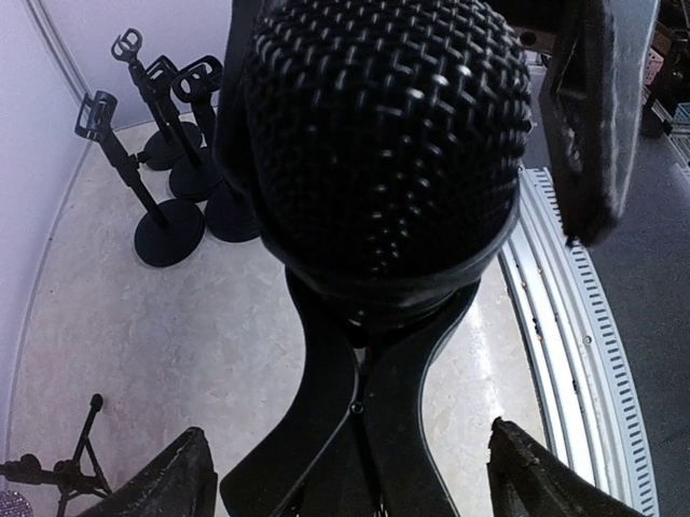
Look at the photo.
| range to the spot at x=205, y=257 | 19.2 inches |
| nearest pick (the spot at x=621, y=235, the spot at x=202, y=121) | The spot at x=202, y=121 |
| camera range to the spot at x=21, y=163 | 18.7 inches |
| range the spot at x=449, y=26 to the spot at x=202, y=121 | 15.4 inches |
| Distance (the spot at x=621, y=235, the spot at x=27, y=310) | 36.7 inches |
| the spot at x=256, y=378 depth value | 15.8 inches |
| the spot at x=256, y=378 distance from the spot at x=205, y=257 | 7.2 inches |
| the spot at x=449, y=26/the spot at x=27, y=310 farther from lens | The spot at x=27, y=310 |
